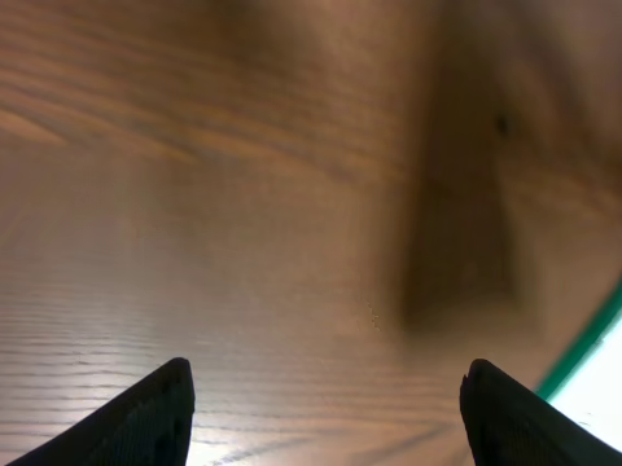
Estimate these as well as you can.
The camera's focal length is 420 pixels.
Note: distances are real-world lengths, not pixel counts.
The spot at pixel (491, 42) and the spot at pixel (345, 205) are 18.8cm apart.
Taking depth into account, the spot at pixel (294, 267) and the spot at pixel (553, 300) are 23.9cm apart.
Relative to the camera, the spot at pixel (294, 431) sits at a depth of 28.8cm.
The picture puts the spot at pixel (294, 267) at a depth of 28.7cm.
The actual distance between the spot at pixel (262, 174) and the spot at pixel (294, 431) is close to 17.7cm.
